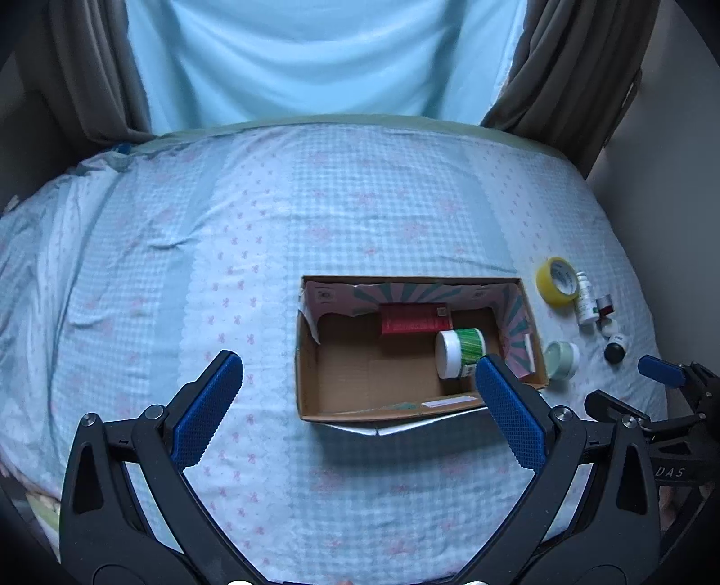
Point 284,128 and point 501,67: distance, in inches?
approximately 30.6 inches
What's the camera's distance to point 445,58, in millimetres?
approximately 676 millimetres
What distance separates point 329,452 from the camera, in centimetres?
approximately 31.1 centimetres
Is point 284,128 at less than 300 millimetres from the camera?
no
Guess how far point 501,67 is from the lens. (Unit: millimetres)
approximately 672 millimetres
